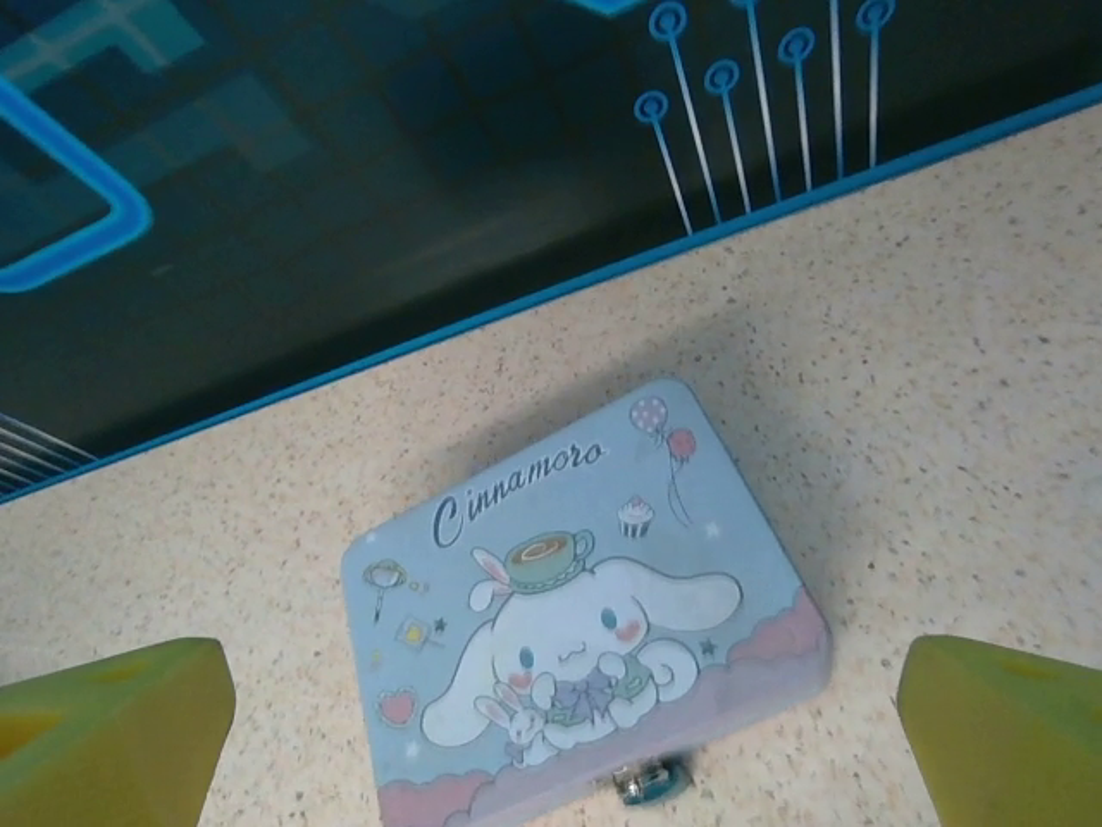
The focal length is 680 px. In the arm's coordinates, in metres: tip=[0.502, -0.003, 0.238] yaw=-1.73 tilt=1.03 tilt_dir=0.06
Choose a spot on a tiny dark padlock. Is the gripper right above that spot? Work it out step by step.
Tiny dark padlock: pixel (651, 786)
Spot straight below the gripper: (759, 765)
Error right in the image ≈ -0.038 m
Error up in the image ≈ -0.008 m
Image right, in the arm's axes = (cos(yaw), sin(yaw)) = (cos(-1.73), sin(-1.73)) = (-0.159, -0.987)
Image up, in the arm's axes = (-sin(yaw), cos(yaw)) = (0.987, -0.159)
Move = error right * image right + error up * image up = -0.038 * (-0.159, -0.987) + (-0.008) * (0.987, -0.159) = (-0.002, 0.039) m
Target = tip + move = (0.502, -0.003) + (-0.002, 0.039) = (0.500, 0.036) m
Distance to move = sqrt((-0.002)^2 + 0.039^2) = 0.039 m
Lined up (within 0.02 m)? 0.039 >= 0.02, so no
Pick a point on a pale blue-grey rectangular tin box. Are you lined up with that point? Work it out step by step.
Pale blue-grey rectangular tin box: pixel (569, 586)
Spot straight below the gripper: (759, 765)
Error right in the image ≈ -0.053 m
Error up in the image ≈ 0.059 m
Image right, in the arm's axes = (cos(yaw), sin(yaw)) = (cos(-1.73), sin(-1.73)) = (-0.159, -0.987)
Image up, in the arm's axes = (-sin(yaw), cos(yaw)) = (0.987, -0.159)
Move = error right * image right + error up * image up = -0.053 * (-0.159, -0.987) + 0.059 * (0.987, -0.159) = (0.067, 0.043) m
Target = tip + move = (0.502, -0.003) + (0.067, 0.043) = (0.569, 0.040) m
Distance to move = sqrt(0.067^2 + 0.043^2) = 0.080 m
Lined up (within 0.02 m)? 0.080 >= 0.02, so no
